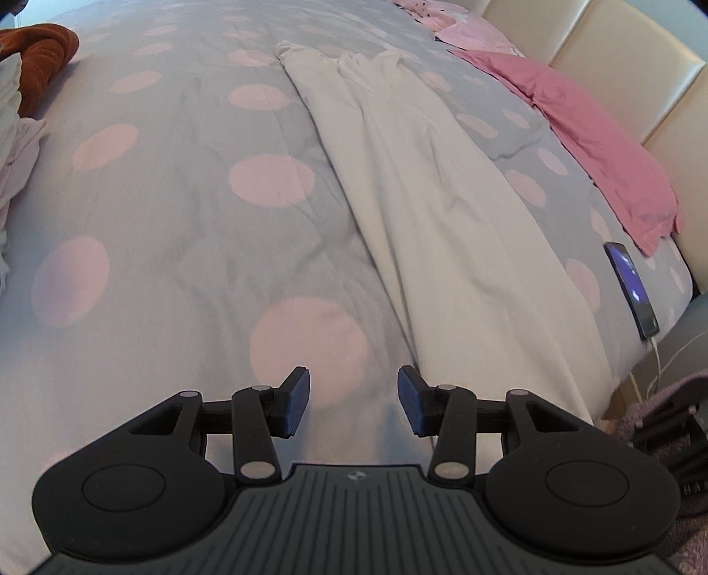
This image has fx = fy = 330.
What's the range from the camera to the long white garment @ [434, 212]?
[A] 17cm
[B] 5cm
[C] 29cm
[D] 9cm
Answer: C
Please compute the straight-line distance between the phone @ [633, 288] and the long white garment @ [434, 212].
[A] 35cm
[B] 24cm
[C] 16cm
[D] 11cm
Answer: A
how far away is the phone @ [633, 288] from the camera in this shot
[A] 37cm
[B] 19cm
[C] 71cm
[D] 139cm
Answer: A
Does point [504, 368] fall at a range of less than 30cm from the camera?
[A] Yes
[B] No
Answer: A
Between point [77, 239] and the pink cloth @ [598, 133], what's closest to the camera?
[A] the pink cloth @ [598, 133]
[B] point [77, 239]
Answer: B
